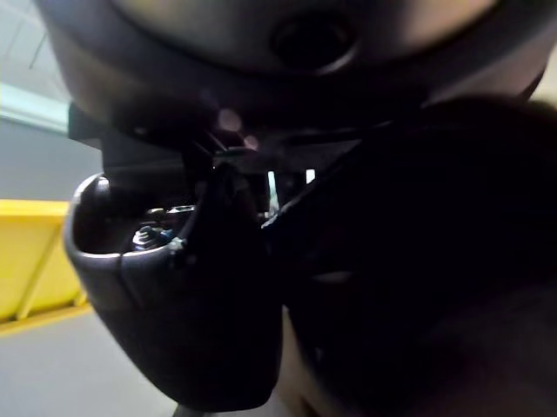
> So how far away from us is the spot at pixel (229,167) in this picture? Reply in plain English.
The distance from the camera to the spot at pixel (229,167) comes out to 7.1 cm.
> Estimate depth: the spot at pixel (483,371). Reply in plain English.
The camera is separated from the spot at pixel (483,371) by 7.1 cm.
> Please determine how far apart the spot at pixel (204,118) and the spot at pixel (171,357) are. Reply in plain English.
Taking depth into account, the spot at pixel (204,118) and the spot at pixel (171,357) are 6.9 cm apart.
> Report the depth value at the spot at pixel (153,260). Reply in plain English.
Relative to the camera, the spot at pixel (153,260) sits at a depth of 6.3 cm.
> What distance is the spot at pixel (492,304) from the camera at? Reply in plain English.
Looking through the camera, the spot at pixel (492,304) is about 7.3 cm away.
